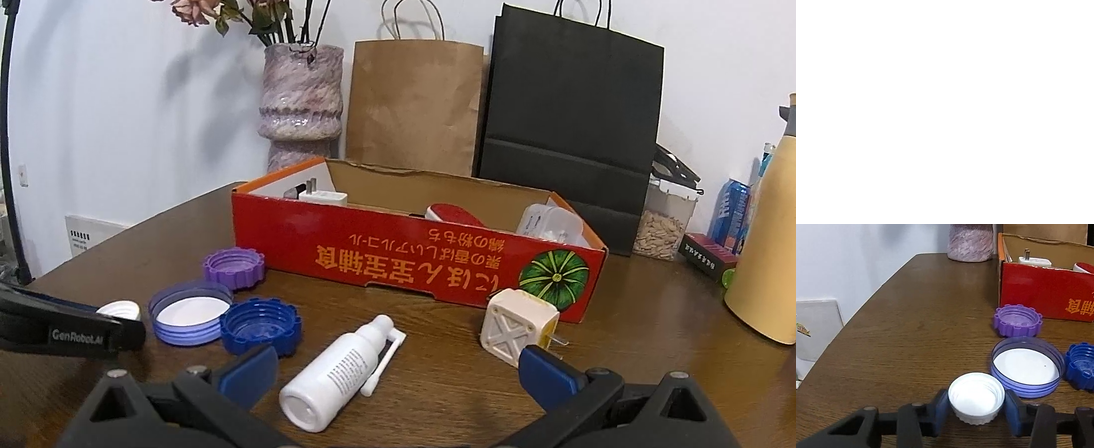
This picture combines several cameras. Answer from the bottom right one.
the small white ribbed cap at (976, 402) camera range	14.5 cm.
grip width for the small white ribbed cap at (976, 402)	3.9 cm.
